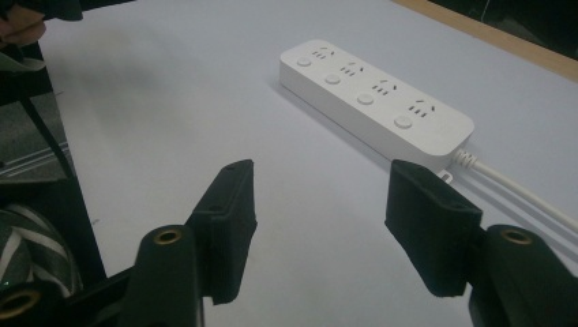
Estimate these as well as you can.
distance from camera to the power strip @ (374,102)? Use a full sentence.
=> Looking through the camera, the power strip @ (374,102) is about 26.9 centimeters away.
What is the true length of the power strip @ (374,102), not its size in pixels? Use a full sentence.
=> The estimate for the length of the power strip @ (374,102) is 19.3 centimeters.
